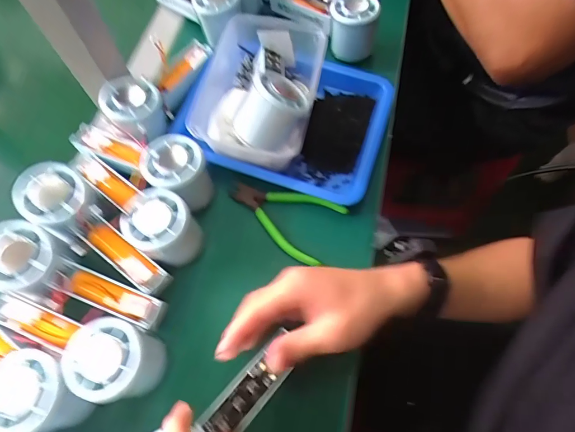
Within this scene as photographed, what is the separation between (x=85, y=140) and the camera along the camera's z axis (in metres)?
0.382

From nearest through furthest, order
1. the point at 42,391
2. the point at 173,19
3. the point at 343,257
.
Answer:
the point at 42,391, the point at 343,257, the point at 173,19

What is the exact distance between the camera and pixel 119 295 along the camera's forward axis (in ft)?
1.052

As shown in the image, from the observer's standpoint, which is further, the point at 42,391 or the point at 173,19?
the point at 173,19

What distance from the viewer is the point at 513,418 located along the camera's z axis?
30.6 centimetres

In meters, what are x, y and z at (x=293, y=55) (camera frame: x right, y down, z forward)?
(0.008, -0.195, 0.440)

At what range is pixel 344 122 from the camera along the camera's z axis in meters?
0.423

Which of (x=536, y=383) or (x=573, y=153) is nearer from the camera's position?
(x=536, y=383)

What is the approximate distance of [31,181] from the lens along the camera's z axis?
1.069ft

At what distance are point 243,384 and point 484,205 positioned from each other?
955 millimetres

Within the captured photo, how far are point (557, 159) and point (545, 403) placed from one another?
1.029 metres

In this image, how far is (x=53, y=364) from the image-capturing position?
271mm

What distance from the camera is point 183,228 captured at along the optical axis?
320mm

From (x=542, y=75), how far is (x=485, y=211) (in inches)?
27.75

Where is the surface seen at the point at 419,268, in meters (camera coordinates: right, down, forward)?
(0.117, 0.047, 0.320)

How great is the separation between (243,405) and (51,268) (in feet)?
0.653

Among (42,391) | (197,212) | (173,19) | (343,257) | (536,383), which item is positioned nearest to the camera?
(42,391)

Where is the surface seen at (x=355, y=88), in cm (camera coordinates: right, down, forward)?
(8.3, -15.5, 44.0)

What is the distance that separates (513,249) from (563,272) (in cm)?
9.4

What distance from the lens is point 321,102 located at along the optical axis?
43.7 cm

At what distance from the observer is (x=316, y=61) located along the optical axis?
0.432 metres

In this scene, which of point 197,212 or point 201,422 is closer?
point 201,422

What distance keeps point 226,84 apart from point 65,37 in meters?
0.163
